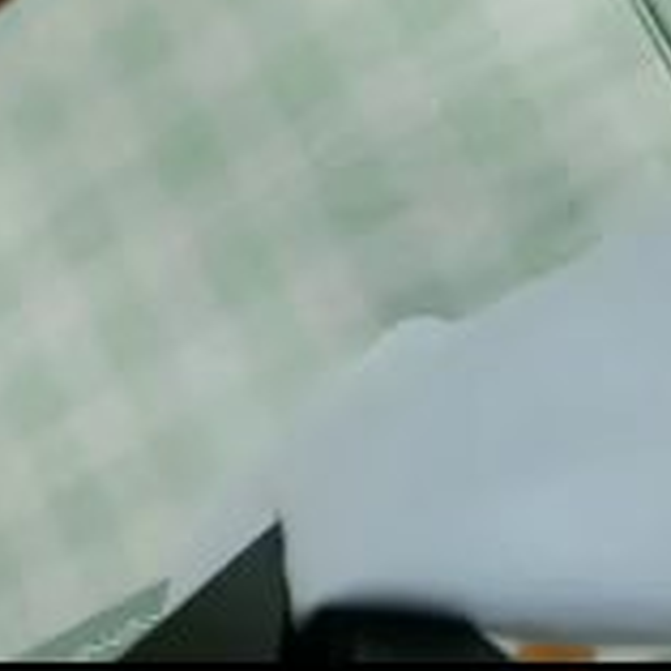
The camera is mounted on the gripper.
the spot at x=532, y=130 z distance from camera ... 52.7 cm
measured depth of the spot at x=237, y=476 ... 57.3 cm
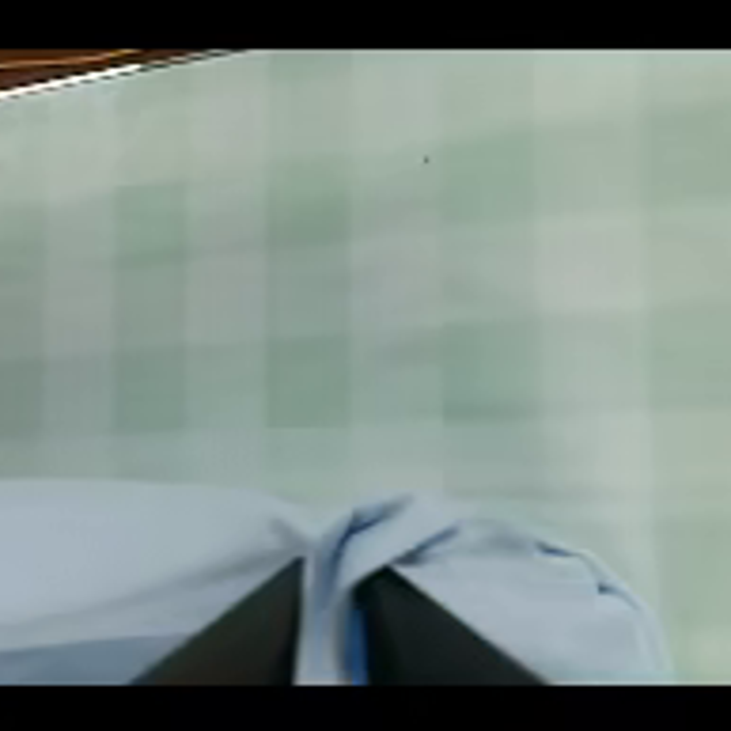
the spot at x=558, y=160 z distance from camera ... 36.6 cm
measured depth of the spot at x=145, y=422 ... 40.8 cm
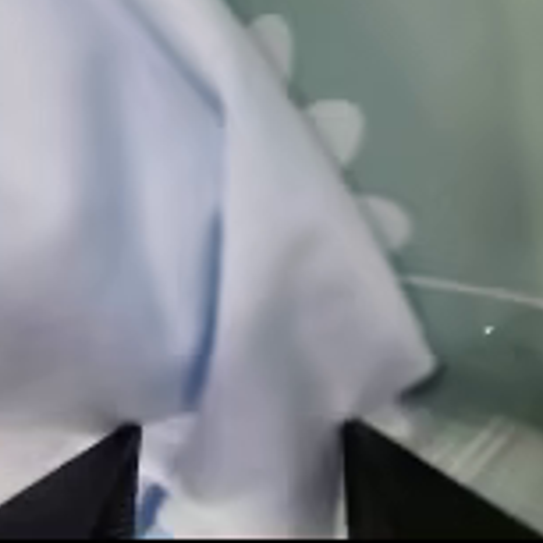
the spot at x=413, y=186 z distance from camera ... 15.2 cm
measured depth of the spot at x=466, y=165 ... 14.2 cm
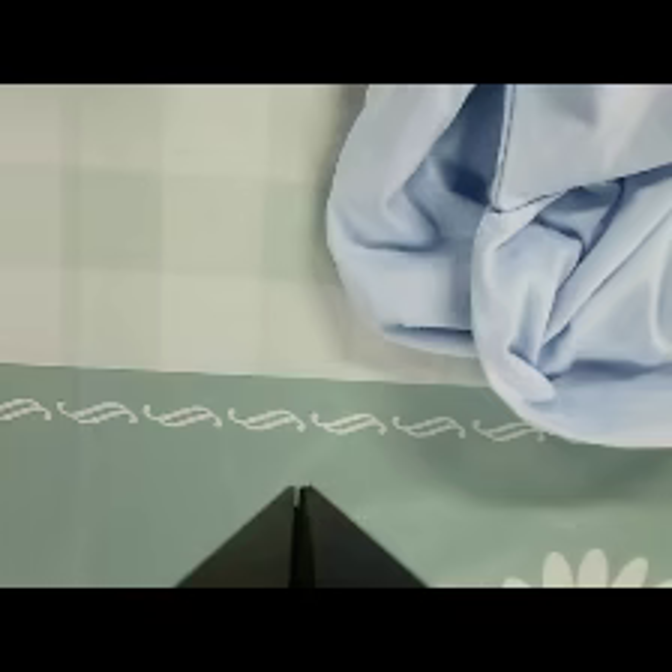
the spot at x=19, y=223 z distance from camera ... 28.2 cm
measured depth of the spot at x=133, y=481 ... 30.3 cm
